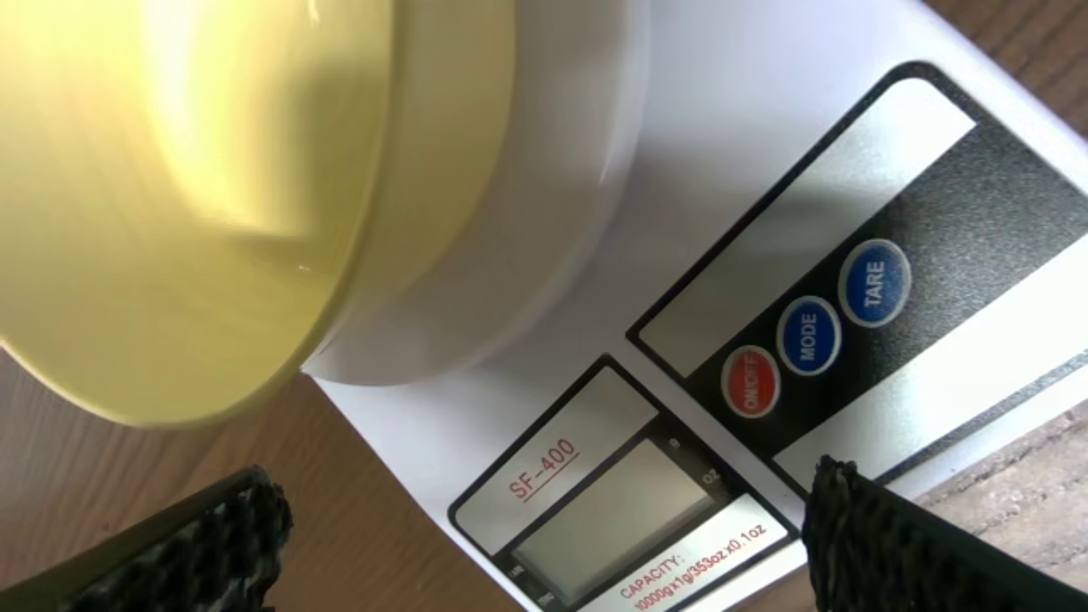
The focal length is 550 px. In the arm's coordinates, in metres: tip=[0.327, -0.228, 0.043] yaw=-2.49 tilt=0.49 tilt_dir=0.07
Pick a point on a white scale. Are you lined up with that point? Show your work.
White scale: pixel (821, 305)
Spot straight below the gripper: (600, 436)
Offset right in the picture ≈ 0.041 m
Offset up in the picture ≈ 0.033 m
Picture right, in the arm's axes = (cos(yaw), sin(yaw)) = (cos(-2.49), sin(-2.49)) = (-0.795, -0.606)
Picture up, in the arm's axes = (-sin(yaw), cos(yaw)) = (0.606, -0.795)
Move = offset right * picture right + offset up * picture up = 0.041 * (-0.795, -0.606) + 0.033 * (0.606, -0.795) = (-0.013, -0.051) m
Goal = tip + move = (0.327, -0.228) + (-0.013, -0.051) = (0.314, -0.279) m
Length of the move = sqrt((-0.013)^2 + (-0.051)^2) = 0.053 m
Lined up (within 0.02 m)? 0.053 >= 0.02, so no
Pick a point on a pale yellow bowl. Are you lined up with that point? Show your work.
Pale yellow bowl: pixel (198, 141)
Spot straight below the gripper: (600, 436)
Offset right in the picture ≈ -0.088 m
Offset up in the picture ≈ 0.063 m
Picture right, in the arm's axes = (cos(yaw), sin(yaw)) = (cos(-2.49), sin(-2.49)) = (-0.795, -0.606)
Picture up, in the arm's axes = (-sin(yaw), cos(yaw)) = (0.606, -0.795)
Move = offset right * picture right + offset up * picture up = -0.088 * (-0.795, -0.606) + 0.063 * (0.606, -0.795) = (0.108, 0.003) m
Goal = tip + move = (0.327, -0.228) + (0.108, 0.003) = (0.435, -0.225) m
Length of the move = sqrt(0.108^2 + 0.003^2) = 0.108 m
Lined up (within 0.02 m)? 0.108 >= 0.02, so no
